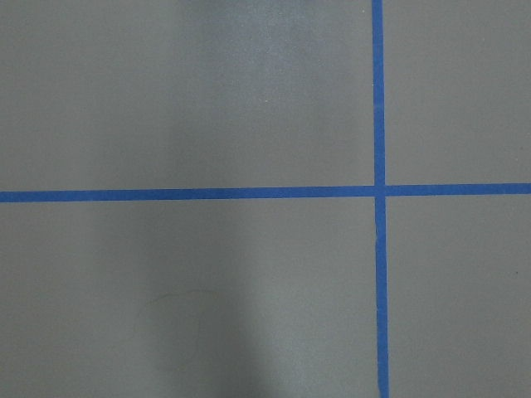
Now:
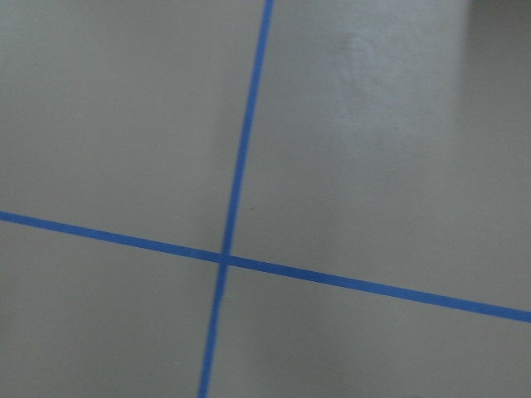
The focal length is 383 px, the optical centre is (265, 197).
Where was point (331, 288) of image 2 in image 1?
[74, 204]
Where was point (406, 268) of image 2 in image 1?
[147, 168]
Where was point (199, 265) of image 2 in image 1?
out of view
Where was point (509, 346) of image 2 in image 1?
[258, 225]
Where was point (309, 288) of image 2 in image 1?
[52, 210]
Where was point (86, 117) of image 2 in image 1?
out of view
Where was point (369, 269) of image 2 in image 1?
[110, 176]
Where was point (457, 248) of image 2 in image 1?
[195, 137]
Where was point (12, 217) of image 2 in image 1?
out of view
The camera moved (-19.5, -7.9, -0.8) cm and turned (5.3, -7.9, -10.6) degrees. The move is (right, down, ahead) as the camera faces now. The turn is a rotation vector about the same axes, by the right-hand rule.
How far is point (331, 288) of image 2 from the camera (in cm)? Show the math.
Same point in image 1: (74, 204)
Lens distortion: small
Without the rotation = (74, 204) rotated by (-5.3, 7.9, 10.6) degrees = (134, 209)
Disparity in x = 134 − 331 = -197 px
Pixels from centre = 134 − 265 = -131 px
Depth = (focal length × move right − pixels from centre × move ahead) / disparity = (383 × (-19.5) − (-131) × (-0.8)) / (-197) = (-7468.5 − 104.8) / (-197) = -7573.3 / (-197) = 38.4 cm
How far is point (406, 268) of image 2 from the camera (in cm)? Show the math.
Same point in image 1: (147, 168)
Lens distortion: small
Without the rotation = (147, 168) rotated by (-5.3, 7.9, 10.6) degrees = (207, 188)
Disparity in x = 207 − 406 = -199 px
Pixels from centre = 207 − 265 = -58 px
Depth = (focal length × move right − pixels from centre × move ahead) / disparity = (383 × (-19.5) − (-58) × (-0.8)) / (-199) = (-7468.5 − 46.4) / (-199) = -7514.9 / (-199) = 37.8 cm
